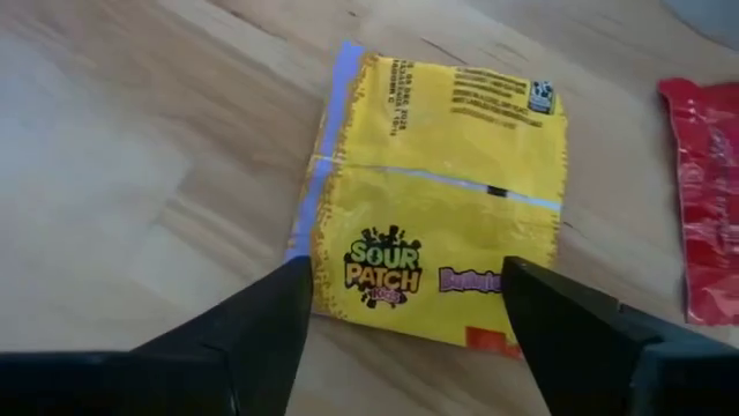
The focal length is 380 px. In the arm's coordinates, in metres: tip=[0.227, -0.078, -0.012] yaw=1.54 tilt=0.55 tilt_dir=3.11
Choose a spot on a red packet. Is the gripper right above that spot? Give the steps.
Red packet: pixel (699, 197)
Spot straight below the gripper: (413, 271)
Error right in the image ≈ 0.093 m
Error up in the image ≈ 0.024 m
Image right, in the arm's axes = (cos(yaw), sin(yaw)) = (cos(1.54), sin(1.54)) = (0.031, 1.000)
Image up, in the arm's axes = (-sin(yaw), cos(yaw)) = (-1.000, 0.031)
Move = error right × image right + error up × image up = 0.093 × (0.031, 1.000) + 0.024 × (-1.000, 0.031) = (-0.021, 0.094) m
New position = tip + move = (0.227, -0.078) + (-0.021, 0.094) = (0.206, 0.016) m
Length of the move = √((-0.021)² + 0.094²) = 0.096 m
Lined up (within 0.02 m)? 0.096 ≥ 0.02, so no
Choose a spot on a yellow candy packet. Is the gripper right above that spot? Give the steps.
Yellow candy packet: pixel (433, 220)
Spot straight below the gripper: (413, 271)
Error right in the image ≈ 0.006 m
Error up in the image ≈ 0.015 m
Image right, in the arm's axes = (cos(yaw), sin(yaw)) = (cos(1.54), sin(1.54)) = (0.031, 1.000)
Image up, in the arm's axes = (-sin(yaw), cos(yaw)) = (-1.000, 0.031)
Move = error right × image right + error up × image up = 0.006 × (0.031, 1.000) + 0.015 × (-1.000, 0.031) = (-0.015, 0.006) m
New position = tip + move = (0.227, -0.078) + (-0.015, 0.006) = (0.212, -0.072) m
Length of the move = √((-0.015)² + 0.006²) = 0.016 m
Lined up (within 0.02 m)? 0.016 < 0.02, so yes
